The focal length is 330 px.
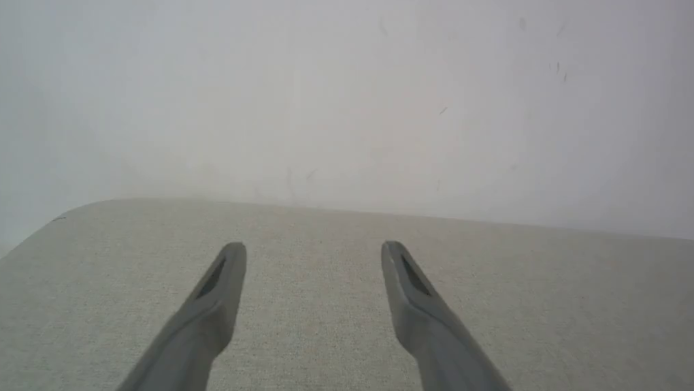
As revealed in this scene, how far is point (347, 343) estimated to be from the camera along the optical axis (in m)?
0.235

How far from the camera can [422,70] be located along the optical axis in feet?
1.686

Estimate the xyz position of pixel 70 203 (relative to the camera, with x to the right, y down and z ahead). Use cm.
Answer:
(-51.1, 1.4, 57.6)

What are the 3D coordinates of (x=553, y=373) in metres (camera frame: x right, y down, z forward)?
(0.142, 0.123, 0.232)

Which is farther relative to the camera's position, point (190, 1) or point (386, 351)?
point (190, 1)

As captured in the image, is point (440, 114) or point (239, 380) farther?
point (440, 114)

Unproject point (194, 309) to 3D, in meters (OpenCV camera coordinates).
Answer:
(-0.034, 0.026, 0.072)

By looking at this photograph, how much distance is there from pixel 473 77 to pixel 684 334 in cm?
39.5

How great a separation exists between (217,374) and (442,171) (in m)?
0.493

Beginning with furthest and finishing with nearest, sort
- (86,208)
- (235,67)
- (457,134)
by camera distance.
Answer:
(457,134) → (235,67) → (86,208)

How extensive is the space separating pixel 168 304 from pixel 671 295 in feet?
1.519

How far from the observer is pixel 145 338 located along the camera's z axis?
224 mm

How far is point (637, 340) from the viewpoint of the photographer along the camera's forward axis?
0.267 metres

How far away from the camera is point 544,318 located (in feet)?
0.915

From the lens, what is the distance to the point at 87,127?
514mm

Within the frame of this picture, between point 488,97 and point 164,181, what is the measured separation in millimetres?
560

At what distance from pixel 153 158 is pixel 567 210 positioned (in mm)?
767

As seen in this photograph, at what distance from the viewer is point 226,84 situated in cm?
50.0

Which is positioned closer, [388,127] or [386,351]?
[386,351]

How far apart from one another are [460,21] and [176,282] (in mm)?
490

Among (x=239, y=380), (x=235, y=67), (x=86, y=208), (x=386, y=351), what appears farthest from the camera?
(x=235, y=67)

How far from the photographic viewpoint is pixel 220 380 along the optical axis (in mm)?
201

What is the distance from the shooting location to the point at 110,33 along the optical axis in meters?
0.452
